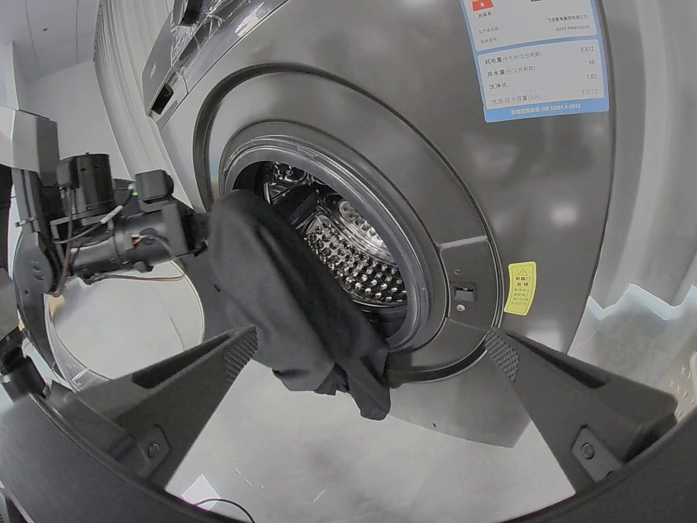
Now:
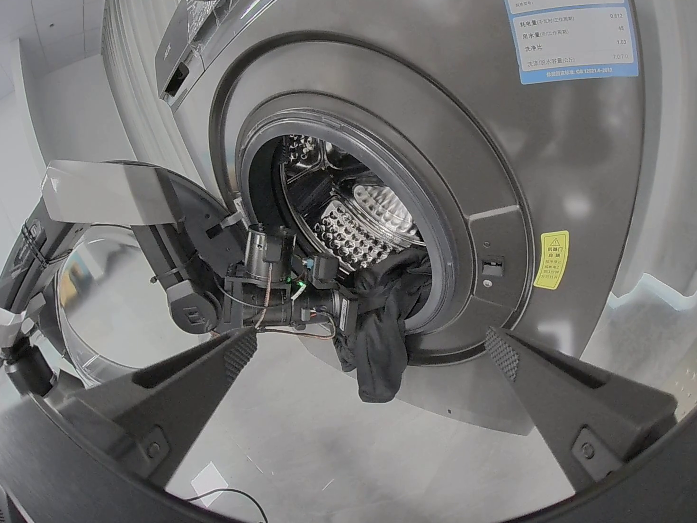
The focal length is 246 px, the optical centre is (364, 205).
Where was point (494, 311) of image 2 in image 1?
[468, 332]
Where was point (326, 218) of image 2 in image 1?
[312, 232]
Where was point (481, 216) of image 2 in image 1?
[451, 245]
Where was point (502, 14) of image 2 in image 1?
[467, 51]
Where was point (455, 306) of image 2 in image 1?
[432, 327]
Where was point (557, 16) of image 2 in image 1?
[524, 51]
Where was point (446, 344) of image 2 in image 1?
[427, 362]
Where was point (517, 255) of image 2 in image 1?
[488, 282]
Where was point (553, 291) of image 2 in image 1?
[523, 317]
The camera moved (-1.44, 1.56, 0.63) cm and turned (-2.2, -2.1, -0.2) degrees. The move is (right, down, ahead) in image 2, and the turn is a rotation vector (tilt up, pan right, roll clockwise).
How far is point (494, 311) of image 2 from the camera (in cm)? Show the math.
In image 1: (468, 332)
Lens distortion: too large to triangulate
Depth by eye: about 21.0 cm
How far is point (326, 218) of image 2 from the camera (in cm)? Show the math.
In image 1: (312, 232)
Lens distortion: small
Without the rotation = (312, 232) rotated by (2.2, 2.1, 0.2) degrees = (321, 222)
Shift in x = 321 - 326 = -5 px, too small to triangulate
Depth by eye: about 63.6 cm
